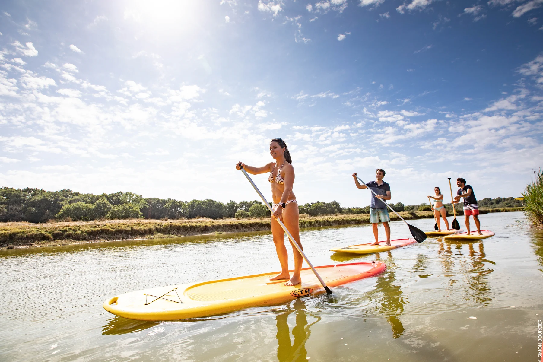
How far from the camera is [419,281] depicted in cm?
407

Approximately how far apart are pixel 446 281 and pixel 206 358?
3.49 meters

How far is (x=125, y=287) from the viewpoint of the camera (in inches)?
195

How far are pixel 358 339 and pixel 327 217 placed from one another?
2993 centimetres

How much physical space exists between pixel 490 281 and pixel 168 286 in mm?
4520

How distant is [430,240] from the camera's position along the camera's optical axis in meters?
9.80

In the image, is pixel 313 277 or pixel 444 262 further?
pixel 444 262

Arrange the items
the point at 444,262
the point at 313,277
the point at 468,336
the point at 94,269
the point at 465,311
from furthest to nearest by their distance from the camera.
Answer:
the point at 94,269
the point at 444,262
the point at 313,277
the point at 465,311
the point at 468,336

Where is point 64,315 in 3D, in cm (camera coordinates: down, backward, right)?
(175, -349, -268)

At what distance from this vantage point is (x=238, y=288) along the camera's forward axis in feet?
12.7

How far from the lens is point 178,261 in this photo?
7.77m

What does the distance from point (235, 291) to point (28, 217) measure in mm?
49698

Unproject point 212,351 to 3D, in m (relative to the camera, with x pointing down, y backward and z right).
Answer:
(1.44, -2.27, -0.50)

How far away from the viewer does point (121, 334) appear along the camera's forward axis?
2771 mm

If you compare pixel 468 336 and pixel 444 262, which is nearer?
pixel 468 336

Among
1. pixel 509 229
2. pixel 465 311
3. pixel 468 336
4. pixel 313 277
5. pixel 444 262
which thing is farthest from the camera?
pixel 509 229

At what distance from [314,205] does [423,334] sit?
40834 mm

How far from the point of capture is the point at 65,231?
16.0 meters

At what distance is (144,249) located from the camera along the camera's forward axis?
38.2 feet

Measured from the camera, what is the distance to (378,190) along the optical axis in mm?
8602

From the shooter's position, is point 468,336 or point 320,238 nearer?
point 468,336

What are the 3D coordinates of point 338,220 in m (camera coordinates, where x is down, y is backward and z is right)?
(4.23, -29.11, 7.30)

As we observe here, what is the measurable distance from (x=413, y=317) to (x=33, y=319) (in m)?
4.52
